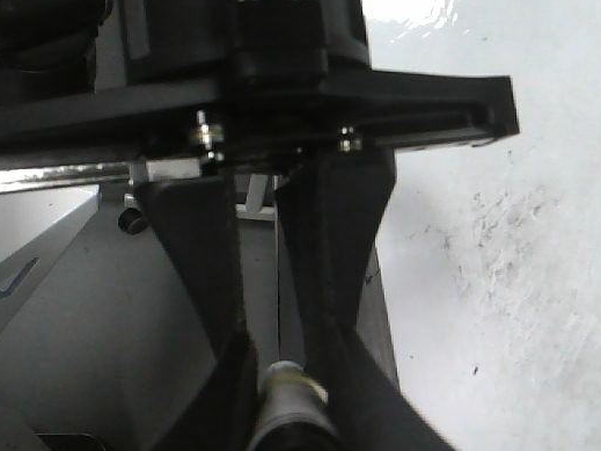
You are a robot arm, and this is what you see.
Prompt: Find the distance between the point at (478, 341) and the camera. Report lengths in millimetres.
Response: ~253 millimeters

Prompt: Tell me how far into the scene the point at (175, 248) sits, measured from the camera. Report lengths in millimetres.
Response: ~136 millimeters

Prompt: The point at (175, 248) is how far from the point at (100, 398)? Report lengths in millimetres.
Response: ~1088 millimeters

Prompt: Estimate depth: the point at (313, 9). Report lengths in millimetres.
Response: ~126 millimeters

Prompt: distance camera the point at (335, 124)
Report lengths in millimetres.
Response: ~152 millimeters

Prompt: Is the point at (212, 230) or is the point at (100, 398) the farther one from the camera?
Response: the point at (100, 398)

